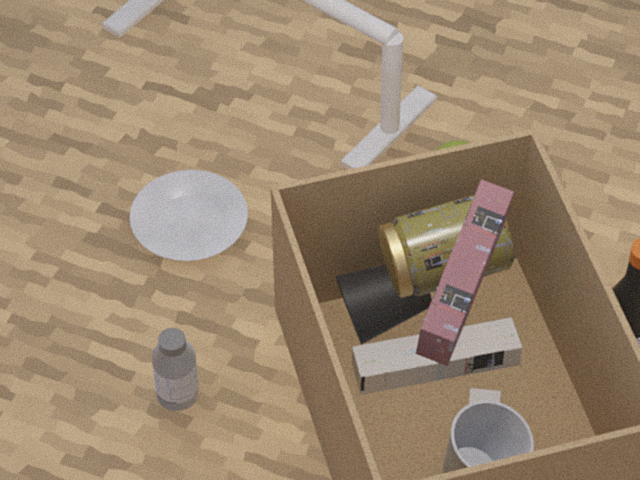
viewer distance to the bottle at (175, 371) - 2.10 metres.
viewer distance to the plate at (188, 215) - 2.33 metres.
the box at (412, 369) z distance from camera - 2.15 metres.
